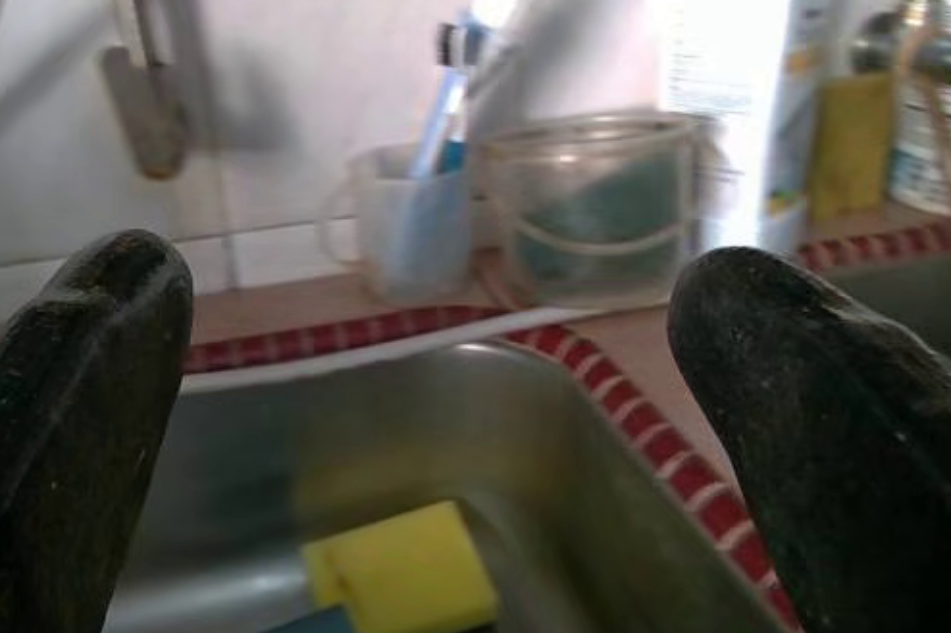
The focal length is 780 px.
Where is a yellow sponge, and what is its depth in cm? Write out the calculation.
Position in the image: (407, 574)
Edges: (322, 607), (478, 558)
Apparent size = sqrt((478 - 322)^2 + (607 - 558)^2) = 164 px
Physical size ≈ 8.8 cm
Depth = focal length * physical size / apparent size = 780 * 8.8 / 164 = 41.9 cm
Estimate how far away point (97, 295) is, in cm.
8.0
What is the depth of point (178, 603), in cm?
42.7
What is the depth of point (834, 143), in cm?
49.8
